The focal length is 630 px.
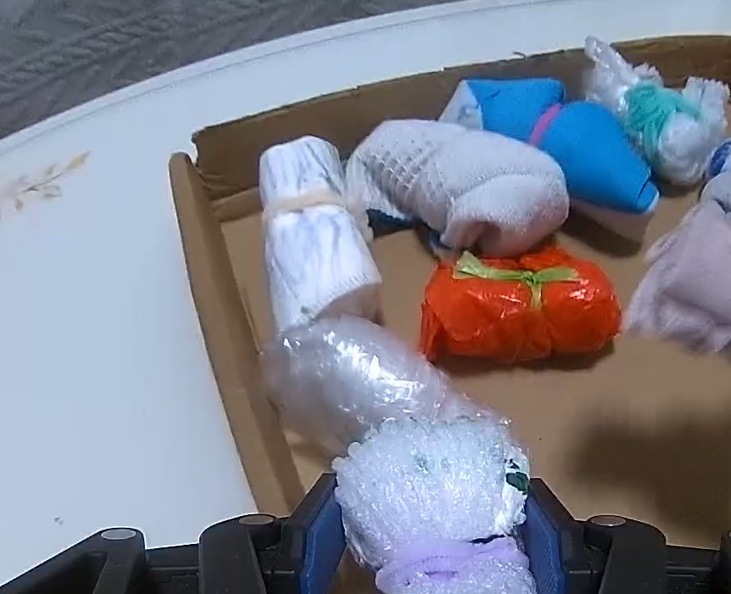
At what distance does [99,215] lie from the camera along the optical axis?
28.2cm

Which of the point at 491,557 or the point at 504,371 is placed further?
the point at 504,371

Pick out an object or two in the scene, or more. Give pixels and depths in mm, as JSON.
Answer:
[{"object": "orange packet", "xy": [520, 312], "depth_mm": 197}, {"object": "blue roll", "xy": [575, 147], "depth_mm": 228}, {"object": "white table", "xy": [15, 325], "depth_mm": 246}, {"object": "white roll", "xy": [316, 236], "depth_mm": 206}]

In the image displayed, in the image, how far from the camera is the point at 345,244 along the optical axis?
20.6cm

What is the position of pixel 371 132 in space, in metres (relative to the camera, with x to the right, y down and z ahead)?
(0.001, -0.067, 0.258)

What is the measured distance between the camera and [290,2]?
33.11 inches

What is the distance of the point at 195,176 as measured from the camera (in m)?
0.24

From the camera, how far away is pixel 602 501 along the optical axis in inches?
7.23

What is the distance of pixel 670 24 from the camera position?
373 millimetres

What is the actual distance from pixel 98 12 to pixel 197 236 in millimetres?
719

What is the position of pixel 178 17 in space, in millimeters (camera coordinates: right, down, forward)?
(-258, -383, 794)

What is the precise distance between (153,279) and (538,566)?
196 mm

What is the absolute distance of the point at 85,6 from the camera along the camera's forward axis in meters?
0.73

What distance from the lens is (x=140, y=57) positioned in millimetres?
807

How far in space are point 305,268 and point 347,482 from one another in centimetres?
8.3

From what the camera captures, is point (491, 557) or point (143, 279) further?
point (143, 279)

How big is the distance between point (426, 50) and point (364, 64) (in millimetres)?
37

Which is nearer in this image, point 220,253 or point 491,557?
point 491,557
